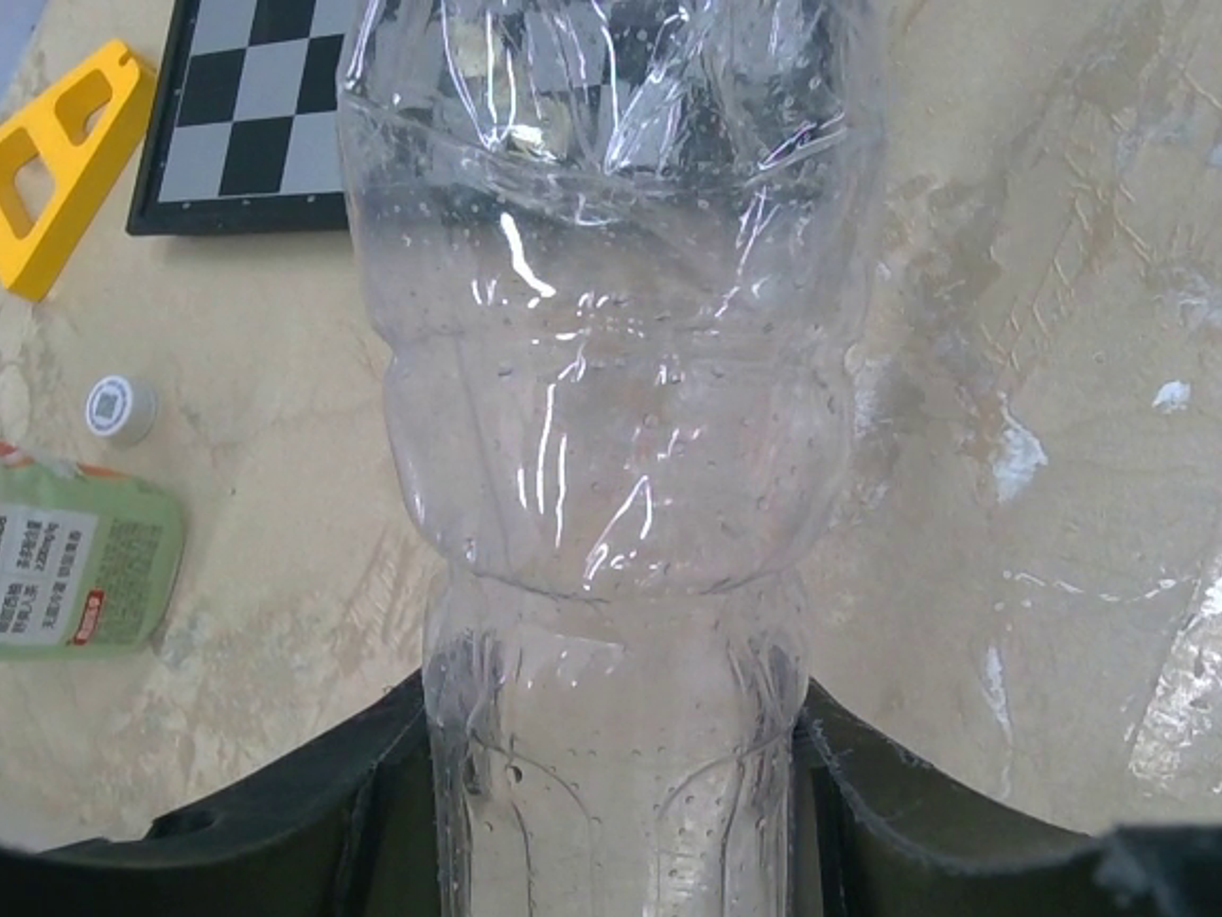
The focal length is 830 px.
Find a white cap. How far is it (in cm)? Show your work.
Location: (124, 404)
Opposite edges: (85, 410), (155, 410)
Size in pixels = 155 - 85 = 70 px
True size ≈ 3.2 cm
Distance = focal length * true size / size in pixels = 830 * 3.2 / 70 = 37.9 cm
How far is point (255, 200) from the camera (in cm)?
35.0
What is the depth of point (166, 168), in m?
0.371
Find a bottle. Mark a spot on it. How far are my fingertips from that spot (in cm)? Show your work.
Where the fingertips would meet: at (621, 653), depth ≈ 14.8 cm
Bottle: at (75, 542), depth ≈ 31.3 cm
Forward = object depth - fingertip depth = 31.3 - 14.8 = 16.5 cm
Right of the fingertips ≈ -21.9 cm
Down from the fingertips ≈ -1.4 cm
Total distance = sqrt(forward^2 + right^2 + down^2) = sqrt(16.5^2 + (-21.9)^2 + (-1.4)^2) = 27.5 cm
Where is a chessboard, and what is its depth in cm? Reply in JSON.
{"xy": [240, 147], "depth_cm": 35.7}
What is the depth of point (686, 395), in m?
0.080
